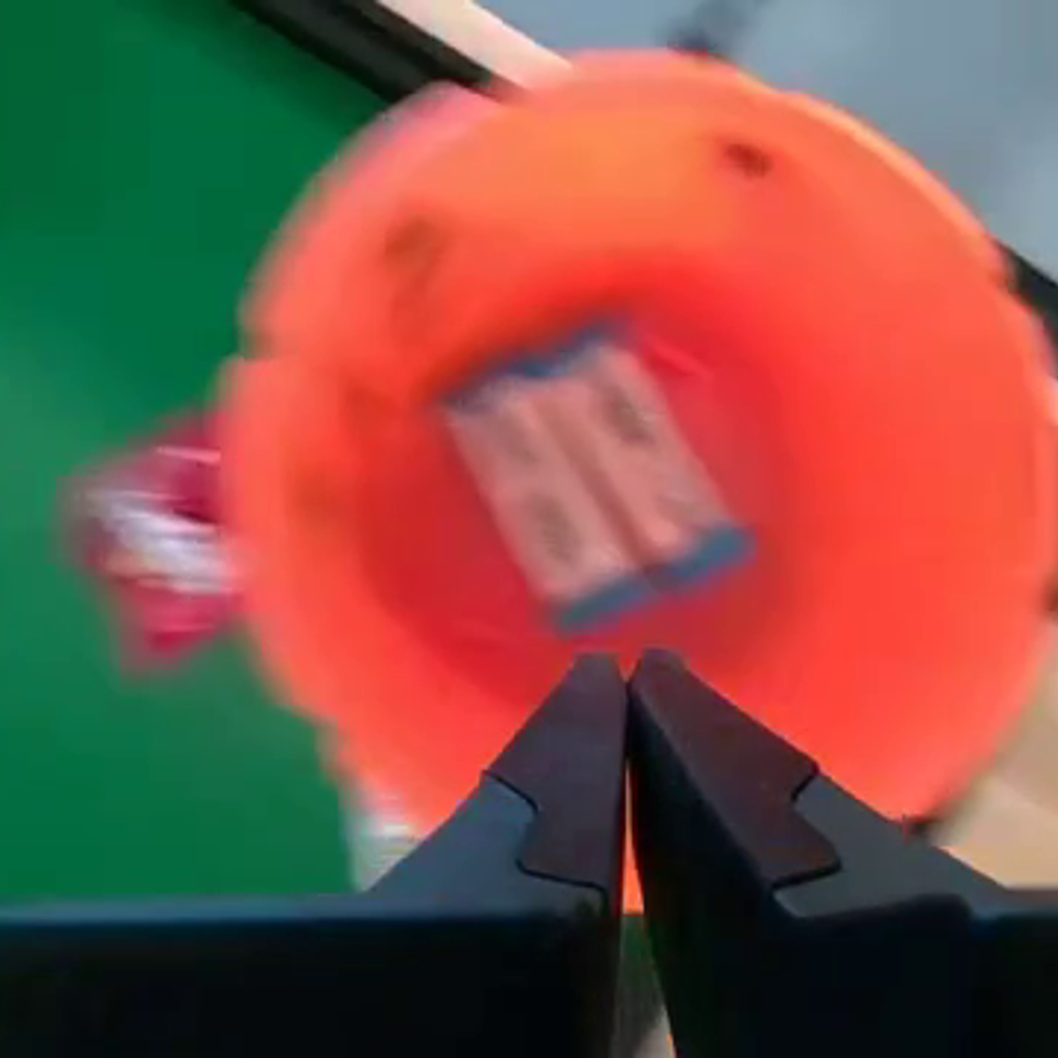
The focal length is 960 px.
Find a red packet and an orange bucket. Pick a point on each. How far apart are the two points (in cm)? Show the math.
Red packet: pixel (157, 545), depth ~ 28.6 cm
Orange bucket: pixel (653, 195), depth ~ 24.2 cm
Offset in the image plane ~ 16.9 cm
Depth offset = 28.6 - 24.2 = 4.4 cm
Total distance = sqrt(offset in the image plane**2 + depth offset**2) = sqrt(16.9**2 + 4.4**2) = 17.5 cm
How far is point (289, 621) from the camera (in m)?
0.193
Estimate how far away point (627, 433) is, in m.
0.316
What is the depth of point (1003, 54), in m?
1.228
